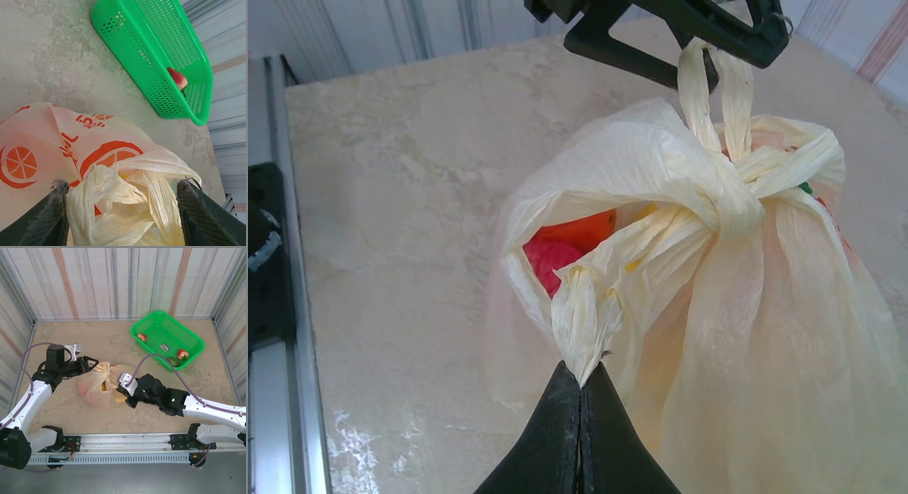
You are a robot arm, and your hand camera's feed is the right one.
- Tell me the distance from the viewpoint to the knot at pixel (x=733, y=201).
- approximately 15 centimetres
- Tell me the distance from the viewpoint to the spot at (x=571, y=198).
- approximately 16 centimetres
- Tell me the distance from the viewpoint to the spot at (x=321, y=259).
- approximately 35 centimetres
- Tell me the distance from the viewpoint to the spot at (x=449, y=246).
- approximately 36 centimetres
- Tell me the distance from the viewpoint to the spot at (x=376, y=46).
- approximately 57 centimetres
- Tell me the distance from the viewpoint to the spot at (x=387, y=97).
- approximately 48 centimetres
